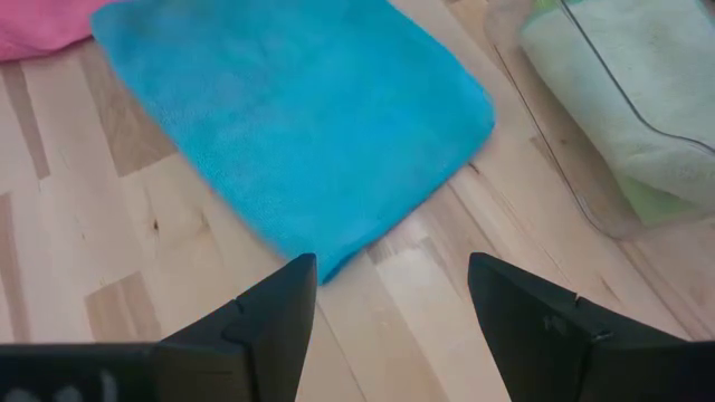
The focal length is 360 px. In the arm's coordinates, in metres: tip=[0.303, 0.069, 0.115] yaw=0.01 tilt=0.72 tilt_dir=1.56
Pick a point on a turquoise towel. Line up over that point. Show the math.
Turquoise towel: pixel (318, 107)
Going straight down, the gripper lands at: (372, 304)
Offset right in the picture ≈ -0.041 m
Offset up in the picture ≈ 0.149 m
Picture right, in the arm's axes = (cos(yaw), sin(yaw)) = (cos(0.01), sin(0.01)) = (1.000, 0.010)
Picture up, in the arm's axes = (-sin(yaw), cos(yaw)) = (-0.010, 1.000)
Move = offset right × picture right + offset up × picture up = -0.041 × (1.000, 0.010) + 0.149 × (-0.010, 1.000) = (-0.042, 0.149) m
Goal = tip + move = (0.303, 0.069) + (-0.042, 0.149) = (0.261, 0.218) m
Distance to move = √((-0.042)² + 0.149²) = 0.155 m
Lined up already (within 0.02 m)? 0.155 ≥ 0.02, so no
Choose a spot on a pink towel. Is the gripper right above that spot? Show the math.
Pink towel: pixel (43, 24)
Going straight down, the gripper lands at: (372, 304)
Offset right in the picture ≈ -0.279 m
Offset up in the picture ≈ 0.229 m
Picture right, in the arm's axes = (cos(yaw), sin(yaw)) = (cos(0.01), sin(0.01)) = (1.000, 0.010)
Picture up, in the arm's axes = (-sin(yaw), cos(yaw)) = (-0.010, 1.000)
Move = offset right × picture right + offset up × picture up = -0.279 × (1.000, 0.010) + 0.229 × (-0.010, 1.000) = (-0.281, 0.226) m
Goal = tip + move = (0.303, 0.069) + (-0.281, 0.226) = (0.022, 0.295) m
Distance to move = √((-0.281)² + 0.226²) = 0.361 m
Lined up (within 0.02 m)? 0.361 ≥ 0.02, so no
